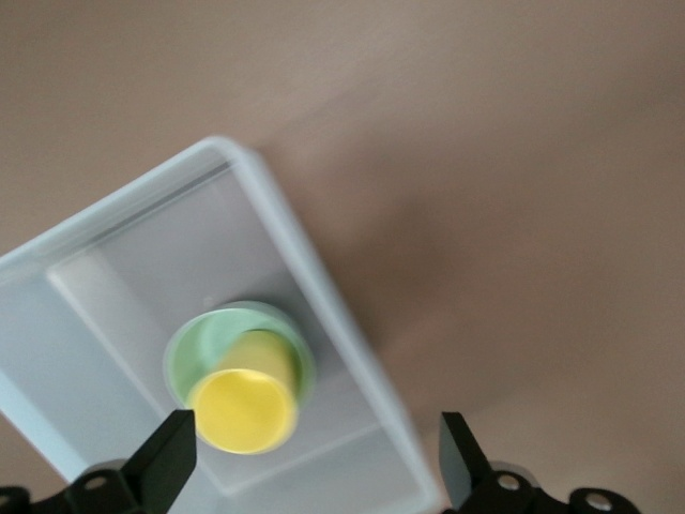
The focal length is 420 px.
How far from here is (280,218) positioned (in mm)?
335

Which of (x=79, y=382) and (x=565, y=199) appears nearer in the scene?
(x=565, y=199)

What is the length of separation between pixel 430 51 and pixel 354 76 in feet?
0.20

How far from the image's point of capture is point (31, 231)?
0.36 m

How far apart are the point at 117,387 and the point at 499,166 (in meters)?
0.41

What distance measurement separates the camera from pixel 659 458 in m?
0.44

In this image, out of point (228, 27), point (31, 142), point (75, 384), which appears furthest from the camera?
point (75, 384)

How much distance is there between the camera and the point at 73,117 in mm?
329

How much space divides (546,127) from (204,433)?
1.176 ft

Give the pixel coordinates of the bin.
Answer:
(311, 269)

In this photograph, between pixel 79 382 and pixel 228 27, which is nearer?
pixel 228 27

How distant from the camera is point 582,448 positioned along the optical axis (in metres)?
0.44

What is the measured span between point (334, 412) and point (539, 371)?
0.21 meters

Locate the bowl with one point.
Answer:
(204,347)

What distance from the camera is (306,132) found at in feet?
1.10

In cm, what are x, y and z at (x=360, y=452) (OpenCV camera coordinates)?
(1.4, 18.9, 41.0)

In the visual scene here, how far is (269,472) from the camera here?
435 mm

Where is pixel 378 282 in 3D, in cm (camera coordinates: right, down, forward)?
(2.9, 1.9, 37.6)

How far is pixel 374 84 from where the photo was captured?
327mm
